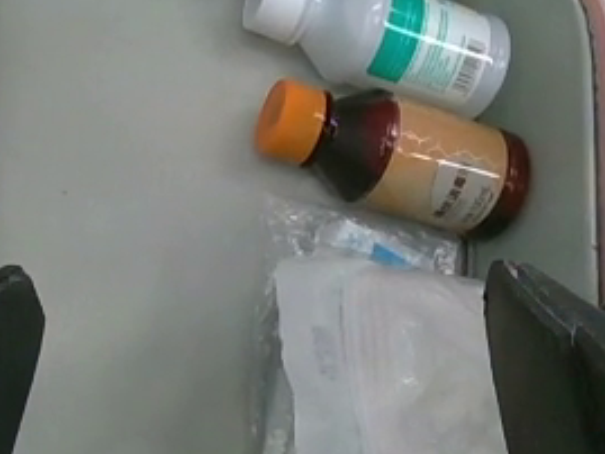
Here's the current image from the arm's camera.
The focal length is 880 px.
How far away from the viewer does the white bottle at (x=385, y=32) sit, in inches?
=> 12.7 inches
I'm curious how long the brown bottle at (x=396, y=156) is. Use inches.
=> 4.1 inches
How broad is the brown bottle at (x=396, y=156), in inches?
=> 1.6 inches
